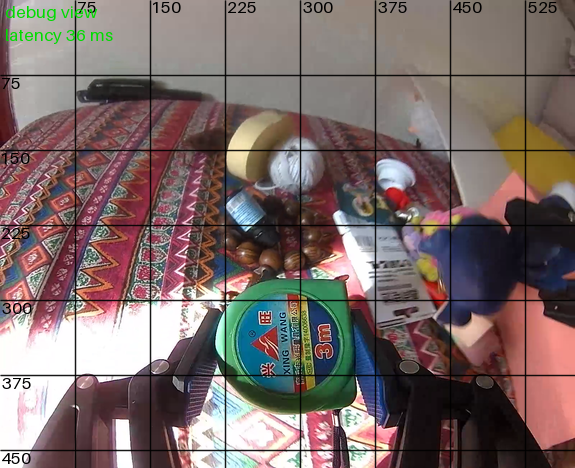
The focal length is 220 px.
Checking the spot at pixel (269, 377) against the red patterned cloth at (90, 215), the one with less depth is the spot at pixel (269, 377).
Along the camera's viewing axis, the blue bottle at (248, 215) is 19.8cm out.
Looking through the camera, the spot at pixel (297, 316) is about 9.6cm away.
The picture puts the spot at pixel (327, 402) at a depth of 7.9cm.
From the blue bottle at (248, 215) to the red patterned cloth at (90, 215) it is 18.3cm.
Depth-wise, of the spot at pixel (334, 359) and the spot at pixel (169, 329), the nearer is the spot at pixel (334, 359).
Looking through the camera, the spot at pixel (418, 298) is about 20.7cm away.
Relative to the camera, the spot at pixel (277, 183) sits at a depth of 26.7cm.
